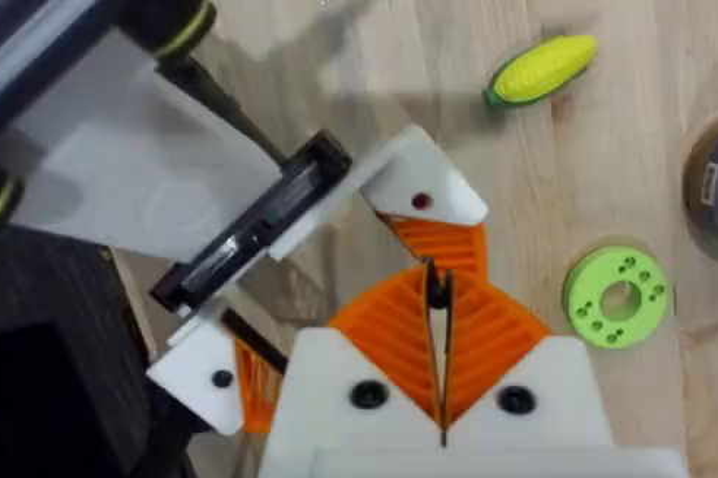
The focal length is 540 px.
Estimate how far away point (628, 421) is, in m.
0.507
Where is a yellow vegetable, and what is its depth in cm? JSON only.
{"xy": [554, 60], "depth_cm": 38.5}
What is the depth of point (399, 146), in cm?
23.4
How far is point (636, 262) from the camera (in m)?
0.443
